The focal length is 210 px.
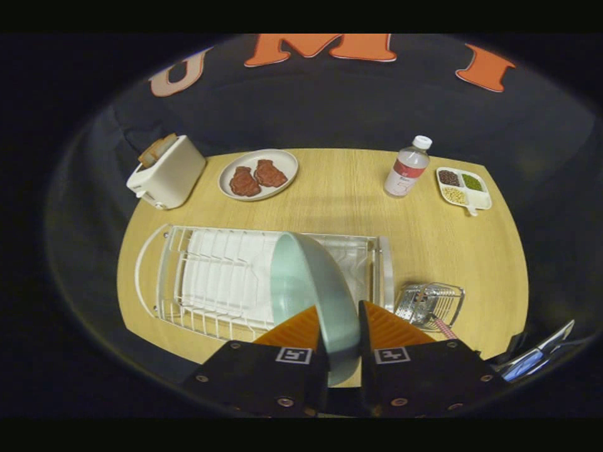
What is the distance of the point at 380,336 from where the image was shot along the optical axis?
0.085 m

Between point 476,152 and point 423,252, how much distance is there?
1.454 feet

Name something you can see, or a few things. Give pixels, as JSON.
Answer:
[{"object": "white wire dish rack", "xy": [195, 282]}, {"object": "white toaster", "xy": [168, 171]}, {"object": "pale green plate", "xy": [309, 289]}, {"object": "small wire basket", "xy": [435, 302]}, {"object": "lit screen", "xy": [535, 361]}, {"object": "water bottle", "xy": [407, 167]}]

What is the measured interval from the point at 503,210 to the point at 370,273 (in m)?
0.438

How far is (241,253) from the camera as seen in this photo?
1.226ft

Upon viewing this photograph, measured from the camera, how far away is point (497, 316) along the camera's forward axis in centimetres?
23.2

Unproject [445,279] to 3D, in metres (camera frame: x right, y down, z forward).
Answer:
(0.262, 0.114, 0.300)

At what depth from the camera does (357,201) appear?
40.5cm

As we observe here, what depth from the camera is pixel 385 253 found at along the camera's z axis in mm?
274

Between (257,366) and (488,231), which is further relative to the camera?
(488,231)

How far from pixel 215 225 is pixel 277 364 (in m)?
0.393

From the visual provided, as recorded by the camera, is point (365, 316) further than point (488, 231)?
No

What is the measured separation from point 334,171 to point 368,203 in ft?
0.402

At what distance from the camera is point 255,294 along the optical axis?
0.336 meters

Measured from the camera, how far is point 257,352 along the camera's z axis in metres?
0.073

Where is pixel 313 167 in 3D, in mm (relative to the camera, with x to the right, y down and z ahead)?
(25, -155, 462)

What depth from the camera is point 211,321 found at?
318 millimetres
